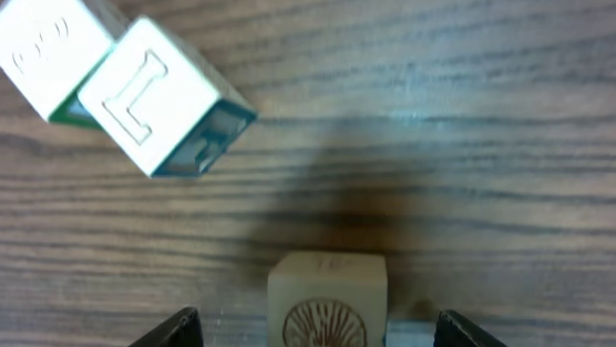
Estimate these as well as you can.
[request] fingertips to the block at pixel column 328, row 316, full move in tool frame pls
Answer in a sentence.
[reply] To land the fingertips on the block at pixel column 328, row 316, translate the gripper 3 mm to the right, 10 mm up and 5 mm back.
